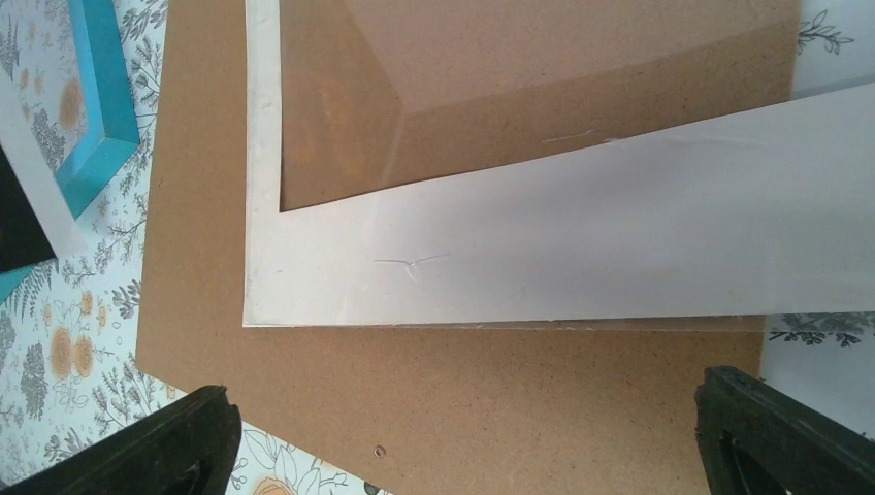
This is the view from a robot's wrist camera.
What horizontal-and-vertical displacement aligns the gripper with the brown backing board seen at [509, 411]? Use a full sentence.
To line the gripper up with the brown backing board seen at [509, 411], it should move 0.8 inches right and 1.4 inches down.

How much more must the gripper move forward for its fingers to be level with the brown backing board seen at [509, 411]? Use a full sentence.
The fingertips would draw even with the brown backing board seen at [509, 411] after a forward move of 1.3 inches.

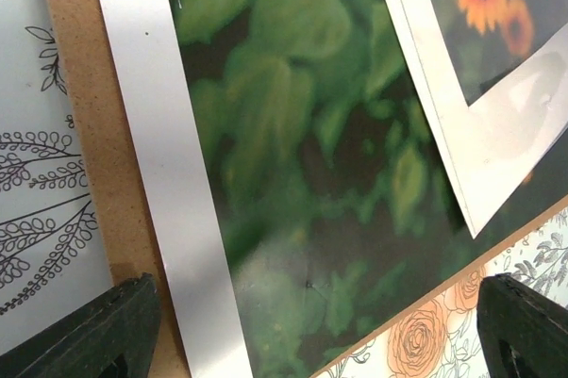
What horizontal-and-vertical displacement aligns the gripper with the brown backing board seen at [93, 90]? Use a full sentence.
To line the gripper up with the brown backing board seen at [93, 90], it should move 2.0 inches left and 1.8 inches up.

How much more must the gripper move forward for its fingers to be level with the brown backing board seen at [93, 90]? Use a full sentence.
The fingertips would draw even with the brown backing board seen at [93, 90] after a forward move of 0.6 inches.

